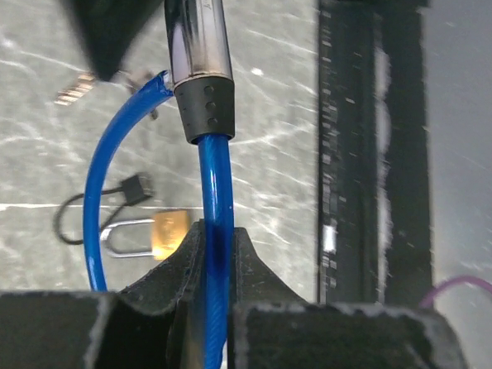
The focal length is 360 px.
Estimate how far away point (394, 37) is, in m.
0.423
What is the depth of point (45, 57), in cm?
49.6
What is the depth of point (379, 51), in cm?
42.5
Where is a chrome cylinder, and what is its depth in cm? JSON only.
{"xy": [194, 17], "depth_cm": 11.9}
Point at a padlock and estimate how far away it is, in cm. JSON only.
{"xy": [170, 222], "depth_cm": 42.7}
